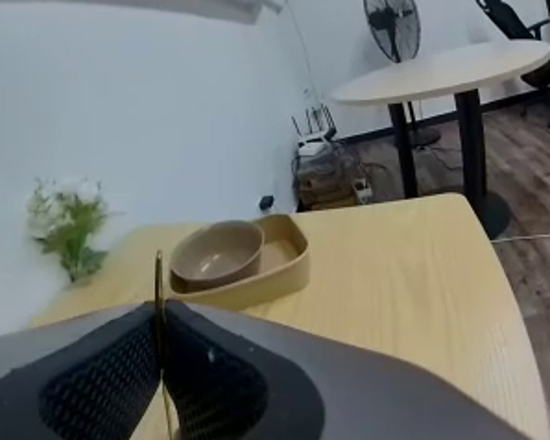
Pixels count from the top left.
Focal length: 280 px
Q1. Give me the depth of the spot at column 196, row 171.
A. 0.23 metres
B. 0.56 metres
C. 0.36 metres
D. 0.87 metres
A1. D. 0.87 metres

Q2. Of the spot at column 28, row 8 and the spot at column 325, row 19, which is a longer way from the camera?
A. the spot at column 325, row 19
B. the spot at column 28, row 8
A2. A. the spot at column 325, row 19

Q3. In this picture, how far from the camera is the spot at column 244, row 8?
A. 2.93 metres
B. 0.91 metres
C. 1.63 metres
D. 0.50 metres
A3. C. 1.63 metres

